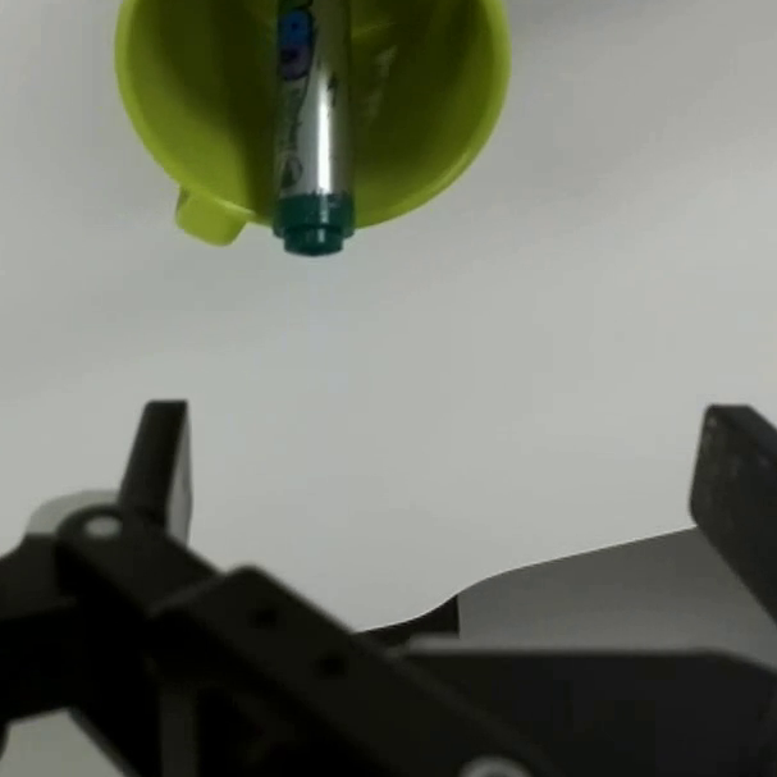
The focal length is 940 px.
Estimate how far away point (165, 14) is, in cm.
23.1
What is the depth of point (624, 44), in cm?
30.0
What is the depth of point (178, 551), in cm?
11.3
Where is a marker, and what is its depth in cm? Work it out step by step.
Location: (314, 220)
Edges: (277, 74), (348, 74)
Span in the image = 348 - 277 = 71 px
True span ≈ 1.7 cm
Distance = focal length · true span / span in the image = 940 · 1.7 / 71 = 22.5 cm
